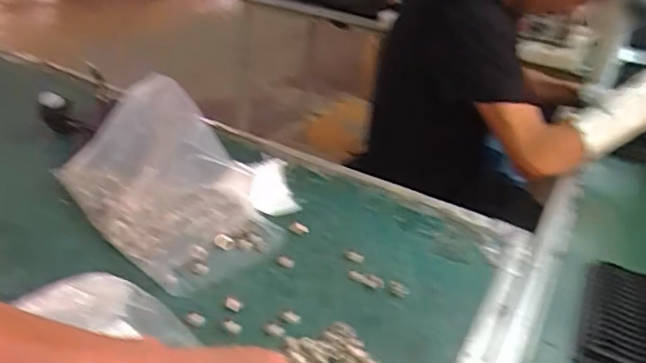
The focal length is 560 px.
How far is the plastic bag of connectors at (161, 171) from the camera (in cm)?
67.0
